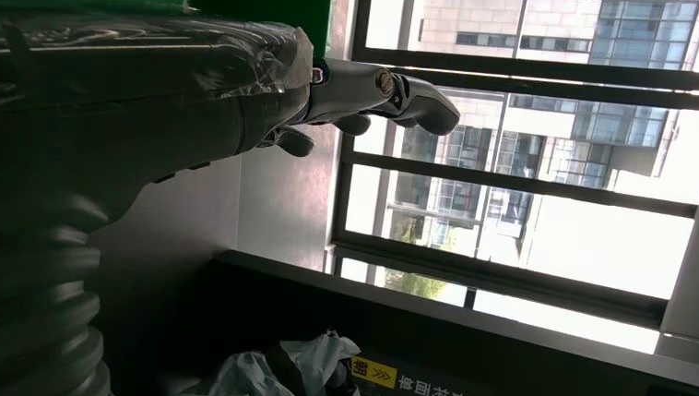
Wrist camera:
Operator: Tell me how far into the scene the spot at pixel (x=323, y=5) sits, measured from the camera.
Robot: 0.41 meters
Operator: Tell me the distance from the viewpoint to the spot at pixel (x=665, y=189).
Robot: 2.24 meters
Operator: What's the distance between the spot at pixel (x=689, y=156) and the spot at pixel (x=323, y=5)?
Robot: 2.60 meters
Operator: the camera and the spot at pixel (x=571, y=29) more than 3.3 meters apart?
Robot: no
Operator: The spot at pixel (x=689, y=156): more than 0.9 meters from the lens or not?
Robot: yes
